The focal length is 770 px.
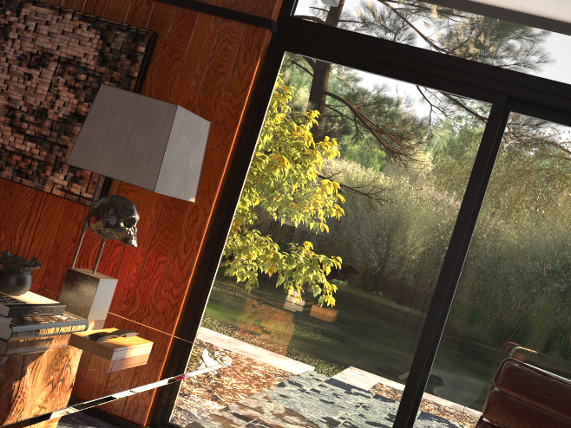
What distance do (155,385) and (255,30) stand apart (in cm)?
201

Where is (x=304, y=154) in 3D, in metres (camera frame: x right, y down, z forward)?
(0.09, -0.27, 3.50)

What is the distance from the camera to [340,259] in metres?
3.41

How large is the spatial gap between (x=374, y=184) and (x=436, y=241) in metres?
0.37

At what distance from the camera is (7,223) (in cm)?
380

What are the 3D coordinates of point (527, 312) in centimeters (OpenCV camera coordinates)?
(103, 42, 322)

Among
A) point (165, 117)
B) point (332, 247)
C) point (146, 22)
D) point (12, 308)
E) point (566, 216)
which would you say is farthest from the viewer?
point (146, 22)

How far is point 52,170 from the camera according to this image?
3.68 metres

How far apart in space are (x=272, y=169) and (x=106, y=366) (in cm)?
169

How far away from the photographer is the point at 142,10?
3.70m

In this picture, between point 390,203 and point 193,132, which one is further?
point 390,203

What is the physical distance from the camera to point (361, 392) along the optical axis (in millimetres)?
3337

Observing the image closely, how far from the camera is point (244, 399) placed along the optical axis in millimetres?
3480

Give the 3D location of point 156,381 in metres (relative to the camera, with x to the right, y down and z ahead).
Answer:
(-0.33, 0.43, 2.00)

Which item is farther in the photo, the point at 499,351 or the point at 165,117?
the point at 499,351

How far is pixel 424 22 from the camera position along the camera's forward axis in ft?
11.2

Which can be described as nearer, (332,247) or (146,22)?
(332,247)

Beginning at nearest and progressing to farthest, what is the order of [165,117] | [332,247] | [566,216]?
1. [165,117]
2. [566,216]
3. [332,247]

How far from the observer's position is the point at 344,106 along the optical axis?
3472 mm

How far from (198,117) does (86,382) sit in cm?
102

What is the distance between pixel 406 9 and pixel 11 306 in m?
2.20

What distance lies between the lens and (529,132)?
328 centimetres

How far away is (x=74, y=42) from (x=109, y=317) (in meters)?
1.63
